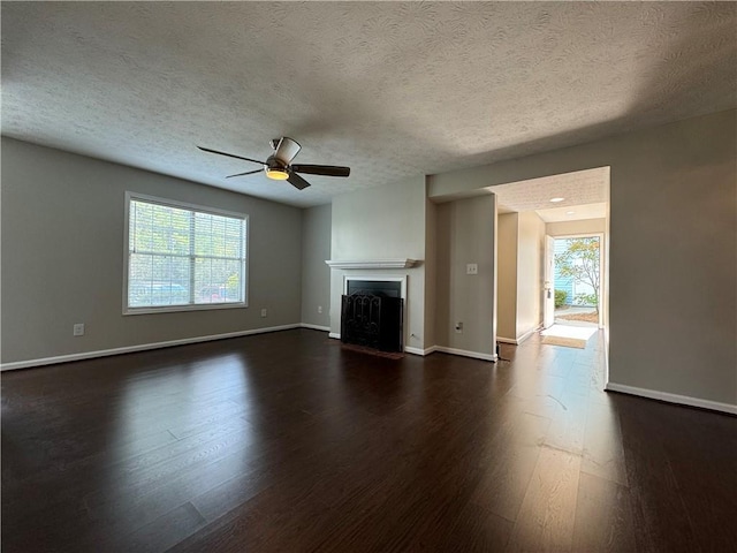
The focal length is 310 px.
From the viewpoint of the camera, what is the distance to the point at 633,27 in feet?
5.66

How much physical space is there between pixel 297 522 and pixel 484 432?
1.40m

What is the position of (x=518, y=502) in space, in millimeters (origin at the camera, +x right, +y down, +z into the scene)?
(732, 1102, 1505)

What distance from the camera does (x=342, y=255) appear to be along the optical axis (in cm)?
535

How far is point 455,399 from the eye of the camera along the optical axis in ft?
9.14

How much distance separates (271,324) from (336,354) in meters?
2.23

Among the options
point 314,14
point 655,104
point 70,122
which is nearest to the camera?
point 314,14

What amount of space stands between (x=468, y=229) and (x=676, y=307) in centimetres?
231

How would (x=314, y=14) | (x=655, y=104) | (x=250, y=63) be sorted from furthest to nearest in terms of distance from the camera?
(x=655, y=104) > (x=250, y=63) > (x=314, y=14)

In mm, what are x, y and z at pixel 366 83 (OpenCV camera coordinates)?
(-13, -1414, 2266)

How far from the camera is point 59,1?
162 cm

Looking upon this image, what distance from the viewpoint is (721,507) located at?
59.0 inches

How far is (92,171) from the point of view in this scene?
3.90 metres

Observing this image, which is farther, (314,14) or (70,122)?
(70,122)

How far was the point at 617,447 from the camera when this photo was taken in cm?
201

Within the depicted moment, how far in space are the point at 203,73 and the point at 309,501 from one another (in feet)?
9.08

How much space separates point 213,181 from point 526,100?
4330mm

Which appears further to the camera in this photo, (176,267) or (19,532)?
(176,267)

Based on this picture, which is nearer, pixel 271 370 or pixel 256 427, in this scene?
pixel 256 427

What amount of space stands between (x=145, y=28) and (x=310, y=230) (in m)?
4.70

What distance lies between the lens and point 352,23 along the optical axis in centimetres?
172

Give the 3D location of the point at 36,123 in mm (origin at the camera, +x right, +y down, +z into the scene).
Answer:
(-3220, -1479, 2996)

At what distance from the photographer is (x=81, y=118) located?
287cm
